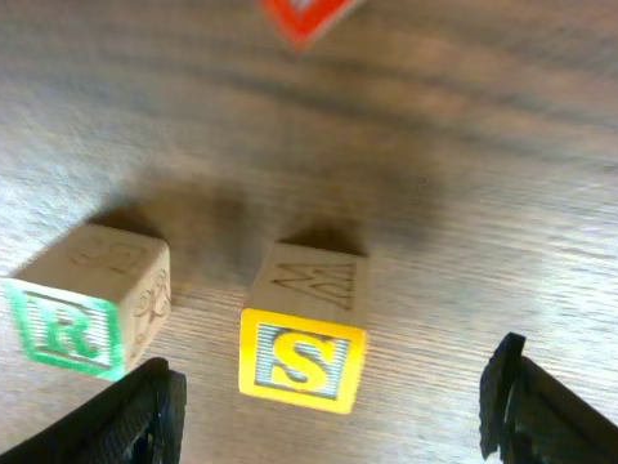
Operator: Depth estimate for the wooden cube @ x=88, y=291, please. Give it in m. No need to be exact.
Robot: 0.10 meters.
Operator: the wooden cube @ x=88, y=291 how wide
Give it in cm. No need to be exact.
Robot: 4 centimeters.
